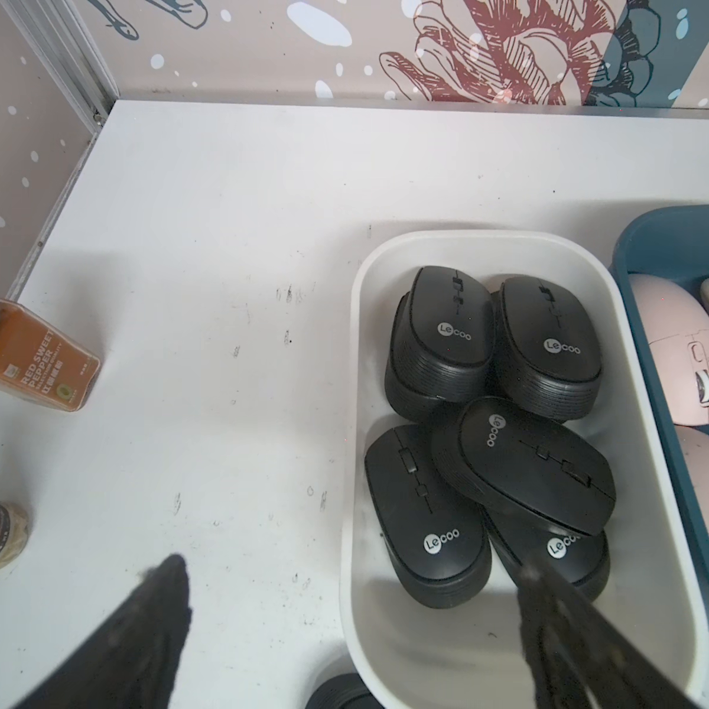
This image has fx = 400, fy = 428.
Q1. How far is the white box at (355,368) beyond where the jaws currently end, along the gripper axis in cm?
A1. 14 cm

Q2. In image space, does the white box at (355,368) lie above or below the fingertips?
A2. above

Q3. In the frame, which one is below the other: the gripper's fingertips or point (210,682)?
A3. point (210,682)

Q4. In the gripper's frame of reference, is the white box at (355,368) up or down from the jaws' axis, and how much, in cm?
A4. down by 3 cm

